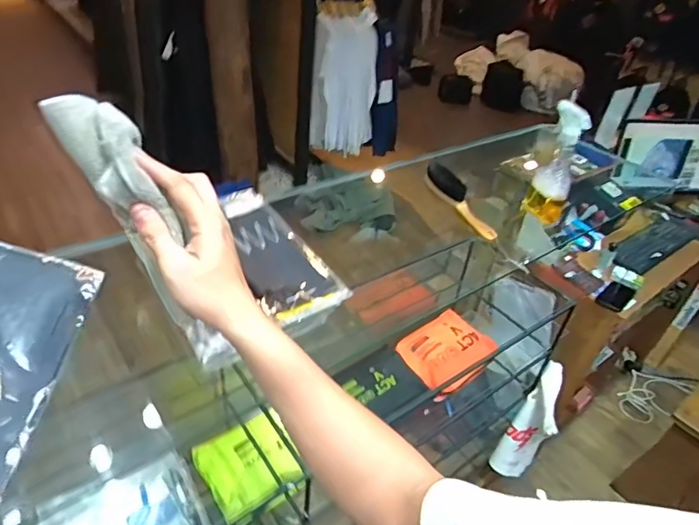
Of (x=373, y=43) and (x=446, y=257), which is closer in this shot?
(x=446, y=257)

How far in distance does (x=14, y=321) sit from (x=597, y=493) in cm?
189.5

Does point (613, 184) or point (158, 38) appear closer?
point (613, 184)

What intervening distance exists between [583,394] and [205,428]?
1.35m

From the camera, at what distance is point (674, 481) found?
1537 millimetres

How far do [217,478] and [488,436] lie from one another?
1015mm

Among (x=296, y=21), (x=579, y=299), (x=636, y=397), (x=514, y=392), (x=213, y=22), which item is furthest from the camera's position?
(x=296, y=21)

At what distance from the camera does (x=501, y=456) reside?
57.37 inches

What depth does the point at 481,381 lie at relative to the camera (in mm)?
1702

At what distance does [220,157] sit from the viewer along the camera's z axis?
270.7 cm

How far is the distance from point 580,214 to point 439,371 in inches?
33.85

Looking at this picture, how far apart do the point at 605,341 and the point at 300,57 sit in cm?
209.7

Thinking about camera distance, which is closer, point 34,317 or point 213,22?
point 34,317

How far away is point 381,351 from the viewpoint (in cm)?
138.8

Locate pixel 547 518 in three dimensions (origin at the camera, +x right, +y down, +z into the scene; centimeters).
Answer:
(13.8, 17.8, 33.3)

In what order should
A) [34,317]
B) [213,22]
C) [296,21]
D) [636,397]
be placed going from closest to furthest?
[34,317], [636,397], [213,22], [296,21]

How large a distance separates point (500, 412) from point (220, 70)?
2.02 m

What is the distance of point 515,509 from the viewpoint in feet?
1.19

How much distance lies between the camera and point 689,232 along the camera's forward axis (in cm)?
159.9

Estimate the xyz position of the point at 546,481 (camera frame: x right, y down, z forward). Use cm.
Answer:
(70.5, 78.5, 170.9)

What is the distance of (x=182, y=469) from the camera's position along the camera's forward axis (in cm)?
108.8

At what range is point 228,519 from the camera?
1.00m

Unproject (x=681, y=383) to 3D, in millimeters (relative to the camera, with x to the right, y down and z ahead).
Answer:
(1428, 518, 2051)
